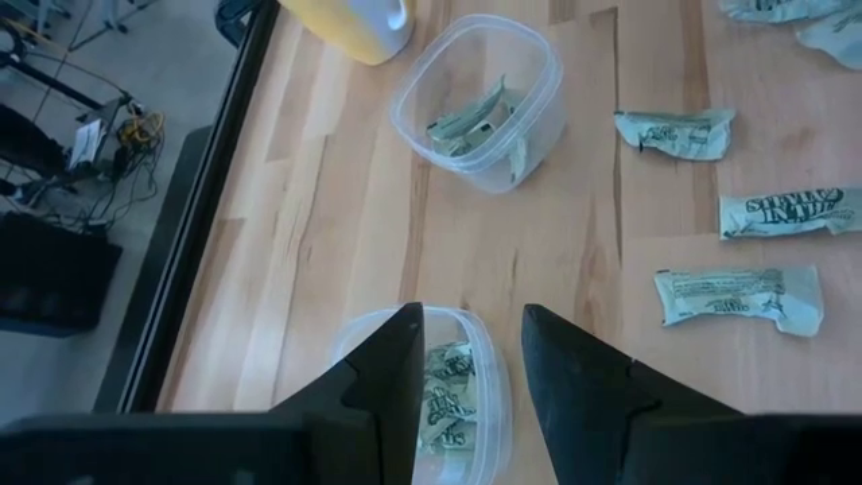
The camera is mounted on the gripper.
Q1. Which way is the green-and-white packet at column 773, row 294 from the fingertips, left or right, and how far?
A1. right: 12.6 cm

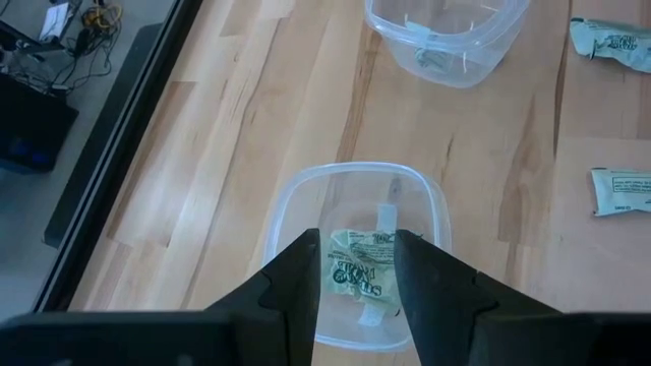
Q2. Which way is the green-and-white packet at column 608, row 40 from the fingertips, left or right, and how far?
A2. right: 13.9 cm

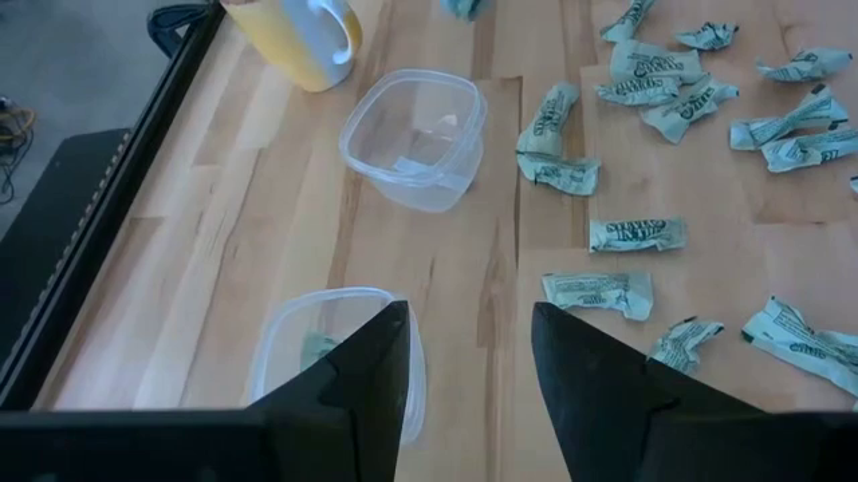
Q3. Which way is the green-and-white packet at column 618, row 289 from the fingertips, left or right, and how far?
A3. right: 9.2 cm

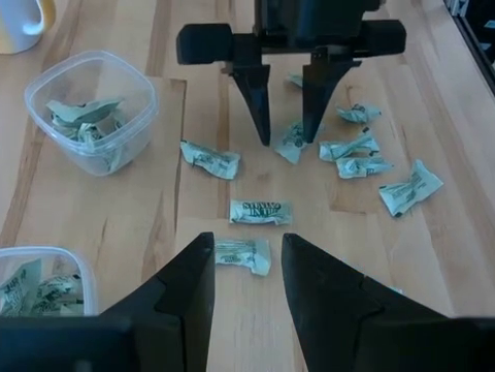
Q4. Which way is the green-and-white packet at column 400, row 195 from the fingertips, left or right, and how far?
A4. right: 15.1 cm

